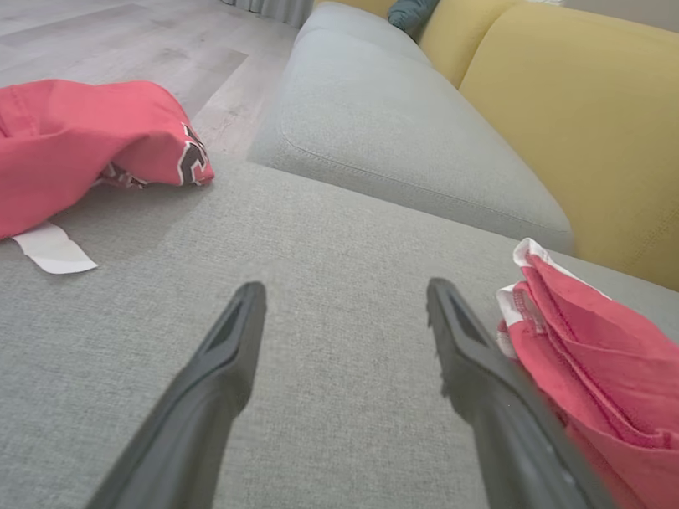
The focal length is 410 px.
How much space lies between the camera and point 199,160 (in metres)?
0.324

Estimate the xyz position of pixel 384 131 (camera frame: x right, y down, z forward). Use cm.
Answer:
(7.5, -20.2, 67.3)

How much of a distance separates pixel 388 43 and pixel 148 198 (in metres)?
1.513

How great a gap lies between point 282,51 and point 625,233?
7.904ft

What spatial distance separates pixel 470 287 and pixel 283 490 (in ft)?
0.721

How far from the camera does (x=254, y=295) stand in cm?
9.9

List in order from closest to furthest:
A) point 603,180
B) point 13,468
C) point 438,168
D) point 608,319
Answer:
point 13,468 → point 608,319 → point 438,168 → point 603,180

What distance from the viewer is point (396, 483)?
0.627 feet

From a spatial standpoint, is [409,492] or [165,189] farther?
[165,189]

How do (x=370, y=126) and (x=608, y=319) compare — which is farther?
(x=370, y=126)

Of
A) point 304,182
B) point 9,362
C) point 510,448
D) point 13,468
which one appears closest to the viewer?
point 510,448

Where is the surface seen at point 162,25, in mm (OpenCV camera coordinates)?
(-936, -1216, 2151)

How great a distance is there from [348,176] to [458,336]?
0.529 meters

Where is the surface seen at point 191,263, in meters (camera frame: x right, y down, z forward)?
(-0.095, 0.006, 0.262)

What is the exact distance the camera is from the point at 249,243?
29.7 cm

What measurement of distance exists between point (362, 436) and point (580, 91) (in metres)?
0.935

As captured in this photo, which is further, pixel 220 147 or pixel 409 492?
pixel 220 147

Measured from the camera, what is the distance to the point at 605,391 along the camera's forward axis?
8.27 inches

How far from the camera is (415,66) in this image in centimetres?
135.8

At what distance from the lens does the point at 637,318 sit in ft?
0.746

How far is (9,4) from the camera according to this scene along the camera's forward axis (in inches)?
65.90

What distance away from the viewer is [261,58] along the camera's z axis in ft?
7.404

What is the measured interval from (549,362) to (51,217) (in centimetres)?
31.6
